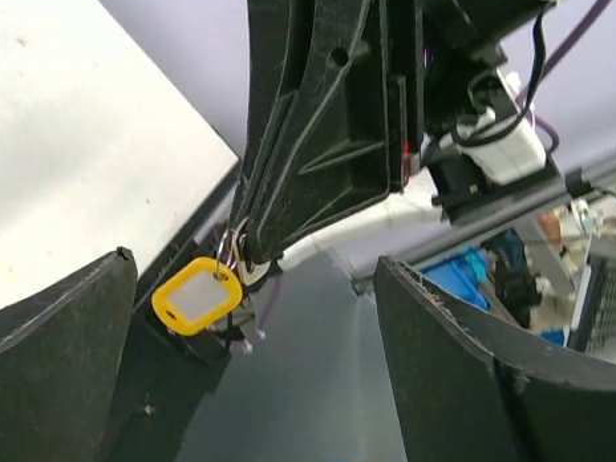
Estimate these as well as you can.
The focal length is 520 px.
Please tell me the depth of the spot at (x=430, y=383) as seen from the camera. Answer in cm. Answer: Roughly 10 cm.
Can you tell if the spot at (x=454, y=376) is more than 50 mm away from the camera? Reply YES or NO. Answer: YES
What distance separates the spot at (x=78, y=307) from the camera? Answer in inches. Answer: The camera is 4 in from the spot at (x=78, y=307).
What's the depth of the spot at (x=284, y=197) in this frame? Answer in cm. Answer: 18 cm.
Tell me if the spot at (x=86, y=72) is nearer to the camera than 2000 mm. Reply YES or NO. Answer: YES
